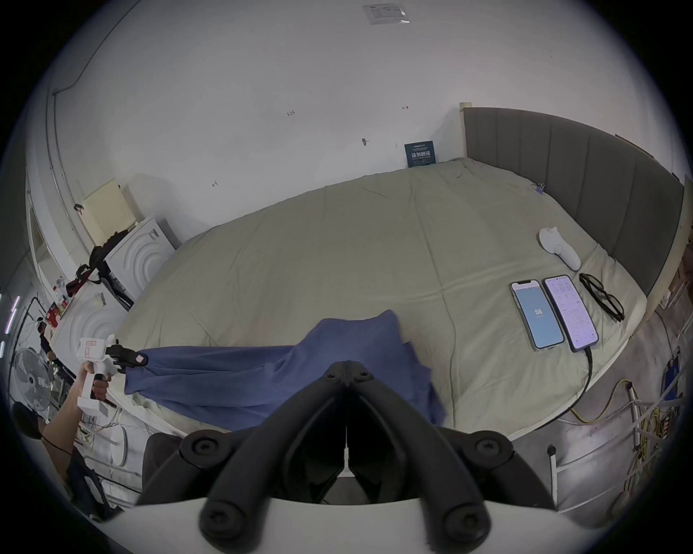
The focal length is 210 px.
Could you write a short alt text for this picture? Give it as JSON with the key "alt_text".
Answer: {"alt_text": "Fisheye view over a gripper of a bed with a crumpled blue cloth, two phones and a pair of glasses on it."}
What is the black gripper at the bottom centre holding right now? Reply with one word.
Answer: Nothing
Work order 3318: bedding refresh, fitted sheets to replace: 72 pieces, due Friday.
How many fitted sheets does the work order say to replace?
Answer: The work order says to replace 72 fitted sheets.
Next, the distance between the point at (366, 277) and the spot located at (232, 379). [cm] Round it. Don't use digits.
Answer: Thirty-three centimetres
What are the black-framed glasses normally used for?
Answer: Helping someone see clearly
